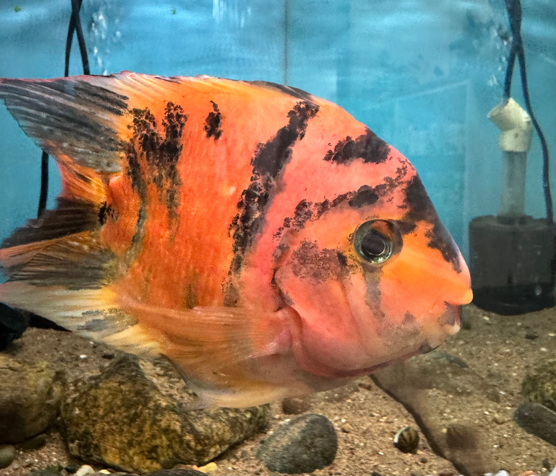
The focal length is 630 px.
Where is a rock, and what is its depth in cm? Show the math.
Location: (149, 419)
Endpoints: (61, 411), (261, 429)
Apparent span = sqrt((261 - 61)**2 + (429 - 411)**2) = 201 px
Physical span ~ 9.2 cm
Distance from the camera = focal length * physical span / apparent span = 630 * 9.2 / 201 = 28.8 cm
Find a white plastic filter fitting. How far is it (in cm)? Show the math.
Location: (513, 126)
Endpoints: (503, 101), (523, 152)
Apparent span = sqrt((523 - 503)**2 + (152 - 101)**2) = 55 px
Physical span ~ 3.5 cm
Distance from the camera = focal length * physical span / apparent span = 630 * 3.5 / 55 = 40.1 cm
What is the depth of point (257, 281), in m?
0.139
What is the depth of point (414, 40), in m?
0.364
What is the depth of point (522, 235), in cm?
44.1
